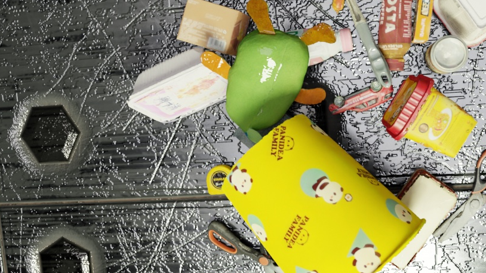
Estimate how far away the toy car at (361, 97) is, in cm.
96.7
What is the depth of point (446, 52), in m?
0.878
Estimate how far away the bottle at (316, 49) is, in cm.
96.9
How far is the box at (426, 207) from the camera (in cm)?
96.7
